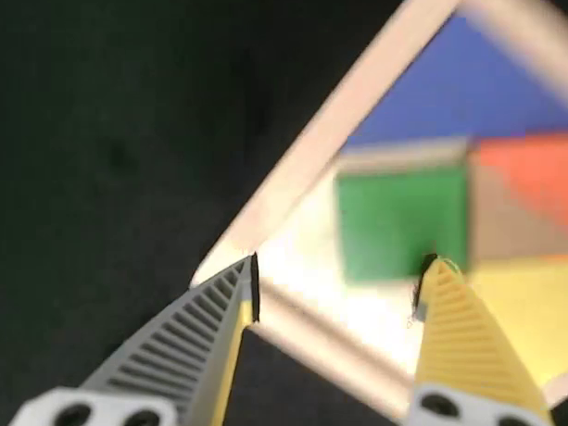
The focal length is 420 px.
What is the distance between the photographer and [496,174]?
0.383 ft

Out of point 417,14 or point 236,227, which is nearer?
point 417,14

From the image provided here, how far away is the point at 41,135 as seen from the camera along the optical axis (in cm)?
12.1

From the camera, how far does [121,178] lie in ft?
0.409

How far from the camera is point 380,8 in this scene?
105 mm

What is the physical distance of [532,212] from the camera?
0.395ft

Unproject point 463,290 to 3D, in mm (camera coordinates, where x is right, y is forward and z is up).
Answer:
(46, 110, -20)

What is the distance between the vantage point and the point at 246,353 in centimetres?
14.7

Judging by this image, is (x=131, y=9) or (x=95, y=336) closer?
(x=131, y=9)

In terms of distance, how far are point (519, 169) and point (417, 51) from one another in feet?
0.141

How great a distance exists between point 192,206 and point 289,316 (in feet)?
0.157

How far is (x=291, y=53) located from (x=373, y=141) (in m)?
0.032

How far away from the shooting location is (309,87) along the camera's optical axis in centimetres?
11.3

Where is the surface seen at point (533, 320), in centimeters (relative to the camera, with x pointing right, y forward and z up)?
(7.8, 13.4, -3.4)

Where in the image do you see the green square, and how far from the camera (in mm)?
(399, 220), 124 mm

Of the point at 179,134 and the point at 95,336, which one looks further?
the point at 95,336

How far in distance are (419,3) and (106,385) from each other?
0.357 feet

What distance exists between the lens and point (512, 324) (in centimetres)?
13.5
